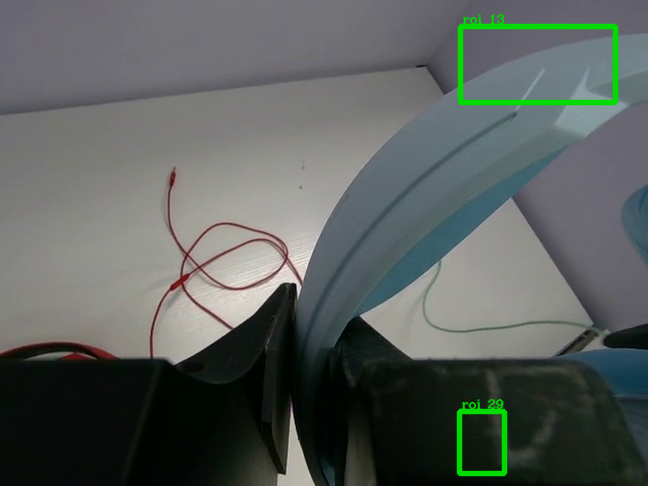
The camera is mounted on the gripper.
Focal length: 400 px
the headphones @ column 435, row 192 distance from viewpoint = 7.6 cm
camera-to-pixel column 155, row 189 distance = 59.5 cm
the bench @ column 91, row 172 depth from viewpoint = 57.1 cm
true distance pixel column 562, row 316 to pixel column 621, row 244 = 17.5 cm
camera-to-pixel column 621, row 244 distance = 74.8 cm
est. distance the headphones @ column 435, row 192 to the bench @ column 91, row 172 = 62.2 cm
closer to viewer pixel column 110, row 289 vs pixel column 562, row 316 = pixel column 110, row 289
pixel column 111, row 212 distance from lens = 55.9 cm
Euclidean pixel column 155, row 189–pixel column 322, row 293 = 57.5 cm
